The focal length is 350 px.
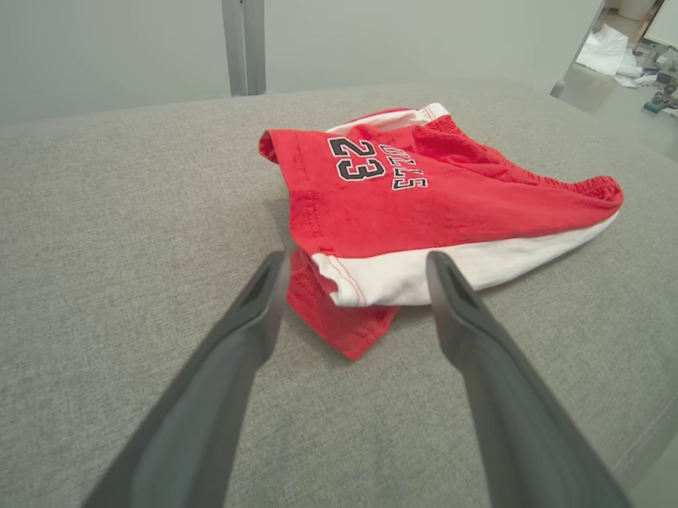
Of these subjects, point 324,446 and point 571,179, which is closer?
point 324,446

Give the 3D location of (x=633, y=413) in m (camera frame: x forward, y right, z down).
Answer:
(0.213, 0.187, 0.102)

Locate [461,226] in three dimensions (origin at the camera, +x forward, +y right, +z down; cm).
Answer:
(21.7, 7.7, -1.8)

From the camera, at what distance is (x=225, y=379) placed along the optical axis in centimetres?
6.9

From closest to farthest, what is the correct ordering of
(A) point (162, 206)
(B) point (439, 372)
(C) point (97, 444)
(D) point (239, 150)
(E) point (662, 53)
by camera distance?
(C) point (97, 444) < (B) point (439, 372) < (A) point (162, 206) < (D) point (239, 150) < (E) point (662, 53)

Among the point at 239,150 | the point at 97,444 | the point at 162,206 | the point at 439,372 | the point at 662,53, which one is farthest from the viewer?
the point at 662,53

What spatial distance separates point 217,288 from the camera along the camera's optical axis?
0.675 feet

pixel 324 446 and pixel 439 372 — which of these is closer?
pixel 324 446

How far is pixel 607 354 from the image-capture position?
0.751 feet

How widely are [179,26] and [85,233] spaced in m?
0.508

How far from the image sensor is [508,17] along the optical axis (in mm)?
820

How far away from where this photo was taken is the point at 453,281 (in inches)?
3.61

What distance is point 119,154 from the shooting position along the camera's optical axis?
284 millimetres

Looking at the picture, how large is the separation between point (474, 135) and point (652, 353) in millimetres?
264

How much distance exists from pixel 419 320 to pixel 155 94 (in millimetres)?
642

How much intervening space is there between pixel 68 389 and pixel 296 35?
0.700 meters

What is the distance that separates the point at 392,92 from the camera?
46.1 centimetres

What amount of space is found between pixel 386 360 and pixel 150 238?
0.168 metres

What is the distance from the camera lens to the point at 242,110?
14.74 inches

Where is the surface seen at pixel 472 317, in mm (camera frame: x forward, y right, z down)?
(80, 31, 15)

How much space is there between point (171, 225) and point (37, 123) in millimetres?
226

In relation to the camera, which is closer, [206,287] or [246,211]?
[206,287]

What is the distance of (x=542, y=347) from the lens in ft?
0.718
